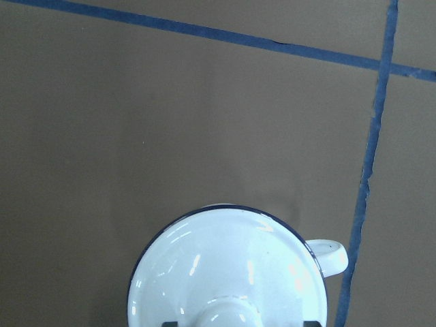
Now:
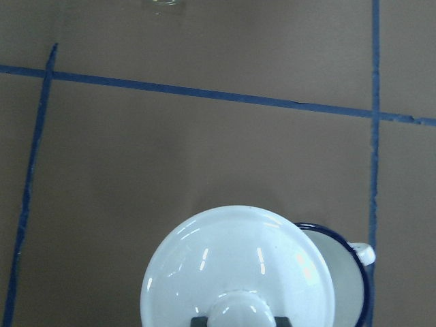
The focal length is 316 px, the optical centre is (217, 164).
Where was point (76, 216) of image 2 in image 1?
out of view
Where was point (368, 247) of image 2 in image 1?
[341, 248]
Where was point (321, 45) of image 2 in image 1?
out of view
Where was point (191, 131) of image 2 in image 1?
[130, 72]
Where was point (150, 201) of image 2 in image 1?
[70, 161]
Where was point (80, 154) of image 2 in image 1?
out of view
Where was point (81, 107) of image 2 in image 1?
out of view
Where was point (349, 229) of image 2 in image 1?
[328, 219]
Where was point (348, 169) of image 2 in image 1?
[336, 138]
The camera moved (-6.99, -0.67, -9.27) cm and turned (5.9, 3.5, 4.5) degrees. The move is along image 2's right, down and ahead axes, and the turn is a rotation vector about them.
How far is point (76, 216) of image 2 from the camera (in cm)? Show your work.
Same point in image 1: out of view, so can't triangulate
Depth by eye ≈ 36.0 cm
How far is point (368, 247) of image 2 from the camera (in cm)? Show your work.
Same point in image 1: (341, 248)
Lens distortion: small
Corrected for the turn = (341, 248) rotated by (-5.9, -3.5, -4.5) degrees = (330, 272)
Parallax in x = 330 - 368 = -38 px
Pixels from centre = 330 - 217 = 113 px
Depth = (focal length · move right - pixels from centre · move ahead) / parallax = (316 · (-6.99) - 113 · (-9.27)) / (-38) = (-2208.84 - (-1047.51)) / (-38) = -1161.33 / (-38) = 30.6 cm
